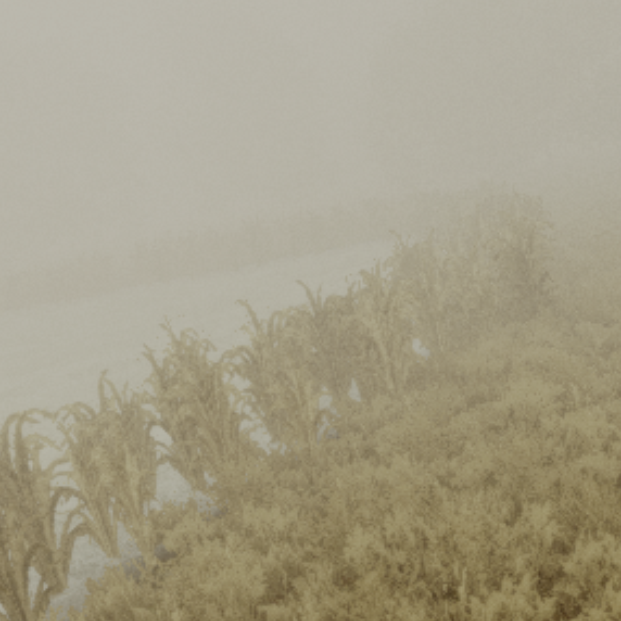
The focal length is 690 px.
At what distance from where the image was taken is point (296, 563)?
19.7ft

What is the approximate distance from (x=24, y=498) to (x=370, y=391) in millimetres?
4779

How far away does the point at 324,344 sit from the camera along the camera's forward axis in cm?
1027

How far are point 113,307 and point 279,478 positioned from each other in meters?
20.6

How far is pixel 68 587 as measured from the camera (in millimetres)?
6825

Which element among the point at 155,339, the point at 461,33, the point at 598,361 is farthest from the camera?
the point at 461,33

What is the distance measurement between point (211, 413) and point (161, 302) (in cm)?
1880

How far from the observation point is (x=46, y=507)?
6.73 metres

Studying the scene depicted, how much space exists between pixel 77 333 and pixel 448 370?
1681 cm

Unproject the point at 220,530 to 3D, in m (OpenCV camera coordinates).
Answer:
(-0.89, 2.17, 6.83)

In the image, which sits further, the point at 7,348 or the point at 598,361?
the point at 7,348

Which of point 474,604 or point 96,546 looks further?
point 96,546

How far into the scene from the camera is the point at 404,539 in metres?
6.12

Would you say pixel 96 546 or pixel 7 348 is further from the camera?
pixel 7 348

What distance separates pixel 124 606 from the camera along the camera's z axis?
5.90 meters

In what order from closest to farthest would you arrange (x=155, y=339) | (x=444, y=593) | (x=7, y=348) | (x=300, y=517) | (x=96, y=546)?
(x=444, y=593)
(x=300, y=517)
(x=96, y=546)
(x=155, y=339)
(x=7, y=348)
